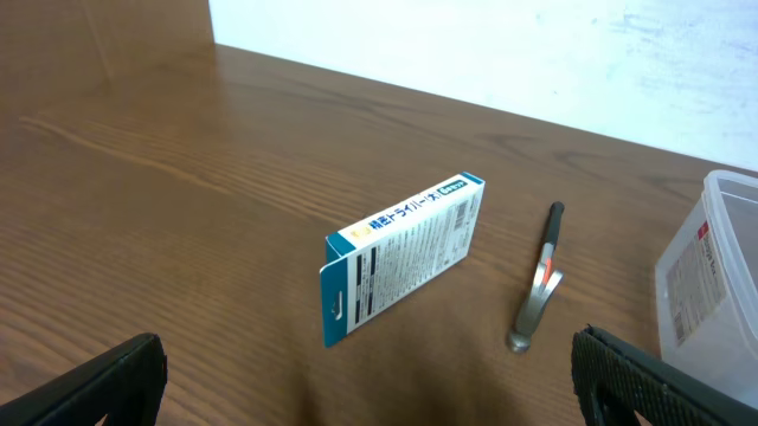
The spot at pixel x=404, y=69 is 27 millimeters above the table.
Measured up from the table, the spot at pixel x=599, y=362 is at 167 millimeters.
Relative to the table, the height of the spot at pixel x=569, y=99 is 41 millimeters.
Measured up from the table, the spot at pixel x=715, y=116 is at 60 millimeters.
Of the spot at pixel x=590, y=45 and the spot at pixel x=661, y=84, the spot at pixel x=661, y=84 is lower.
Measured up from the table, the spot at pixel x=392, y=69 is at 23 millimeters.
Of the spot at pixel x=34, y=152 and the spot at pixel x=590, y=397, the spot at pixel x=34, y=152 is lower.
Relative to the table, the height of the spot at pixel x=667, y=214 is 0 millimeters.
